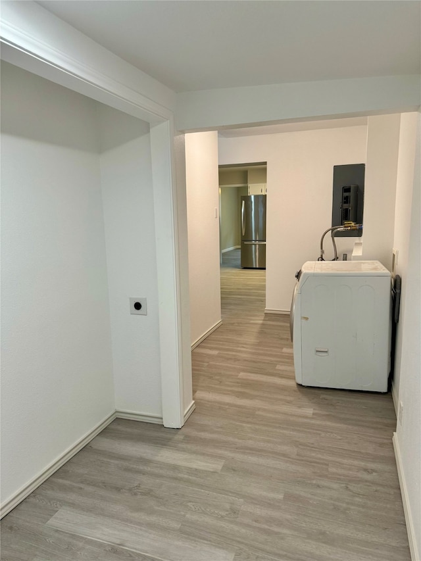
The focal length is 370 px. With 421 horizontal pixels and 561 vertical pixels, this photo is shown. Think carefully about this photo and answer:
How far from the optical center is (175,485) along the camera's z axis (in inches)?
79.8

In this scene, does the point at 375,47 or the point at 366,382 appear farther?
the point at 366,382

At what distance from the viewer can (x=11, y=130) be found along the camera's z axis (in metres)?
1.81

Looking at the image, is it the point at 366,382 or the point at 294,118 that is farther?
the point at 366,382

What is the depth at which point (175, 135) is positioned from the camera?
2.37m

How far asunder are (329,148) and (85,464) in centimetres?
448

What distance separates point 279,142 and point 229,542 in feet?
15.2

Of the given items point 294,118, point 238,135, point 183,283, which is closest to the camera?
point 294,118

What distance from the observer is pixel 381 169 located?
3326 mm

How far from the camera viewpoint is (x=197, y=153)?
4.02 m

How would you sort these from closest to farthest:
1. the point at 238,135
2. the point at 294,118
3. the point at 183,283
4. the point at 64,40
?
the point at 64,40
the point at 294,118
the point at 183,283
the point at 238,135

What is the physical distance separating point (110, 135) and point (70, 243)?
0.78 meters

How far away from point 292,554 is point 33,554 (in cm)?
113

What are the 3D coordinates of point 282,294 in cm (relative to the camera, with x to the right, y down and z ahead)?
(104, 21, 535)

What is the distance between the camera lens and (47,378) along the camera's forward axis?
2.08 metres

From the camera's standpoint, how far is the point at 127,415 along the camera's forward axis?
2.74m

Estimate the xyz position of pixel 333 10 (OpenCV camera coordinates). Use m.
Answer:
(0.45, -0.99, 1.36)

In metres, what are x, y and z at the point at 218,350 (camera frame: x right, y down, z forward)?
(0.09, 0.76, 4.04)

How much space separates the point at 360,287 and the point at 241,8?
2.11 meters

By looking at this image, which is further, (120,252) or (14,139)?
(120,252)

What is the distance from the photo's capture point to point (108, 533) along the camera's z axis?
173 centimetres

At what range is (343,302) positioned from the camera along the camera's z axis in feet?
9.56

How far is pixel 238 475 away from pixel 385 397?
151 cm
